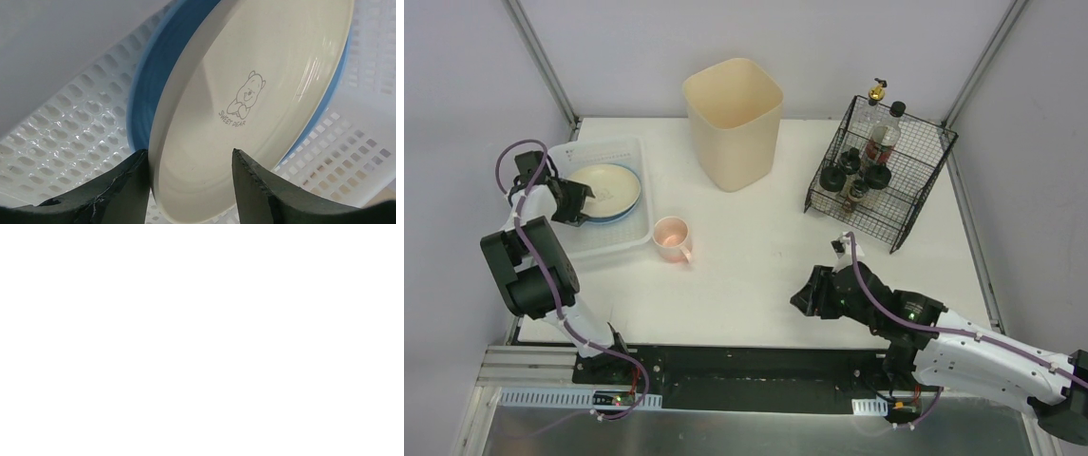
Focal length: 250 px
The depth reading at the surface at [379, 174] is 0.23 m.
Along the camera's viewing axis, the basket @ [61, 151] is 0.17 m out.
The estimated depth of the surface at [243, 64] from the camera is 0.16 m.
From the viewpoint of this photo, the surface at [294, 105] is 0.22 m away.
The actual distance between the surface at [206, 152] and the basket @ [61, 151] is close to 0.10 m.
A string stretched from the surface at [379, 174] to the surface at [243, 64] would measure 0.18 m.
